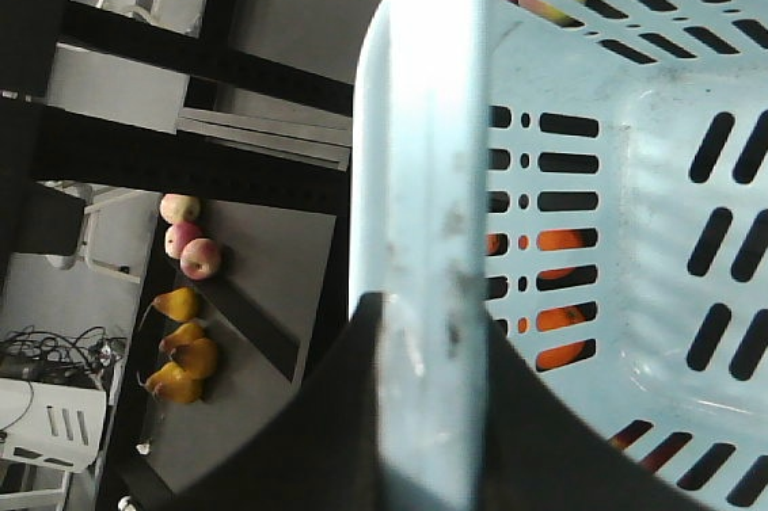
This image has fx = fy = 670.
**Which is the closer of the two, the apple near 200,256 or the basket near 680,114?**
The basket.

**I'd like to know the width of the apple near 200,256. (in mm)**
76 mm.

